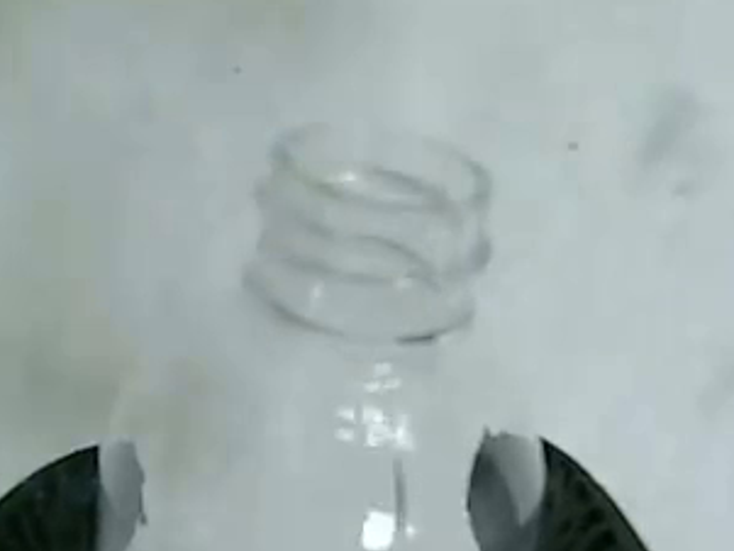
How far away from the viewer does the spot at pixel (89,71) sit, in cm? About 18.0 cm.
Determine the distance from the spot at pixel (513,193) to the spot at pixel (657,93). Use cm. Looks like 2.7 cm.
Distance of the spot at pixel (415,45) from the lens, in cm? 17.5 cm, roughly.
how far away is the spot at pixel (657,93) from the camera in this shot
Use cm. 17.5 cm or so.
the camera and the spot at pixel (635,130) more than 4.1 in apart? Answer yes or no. yes
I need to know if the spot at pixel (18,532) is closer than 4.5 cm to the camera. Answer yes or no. no
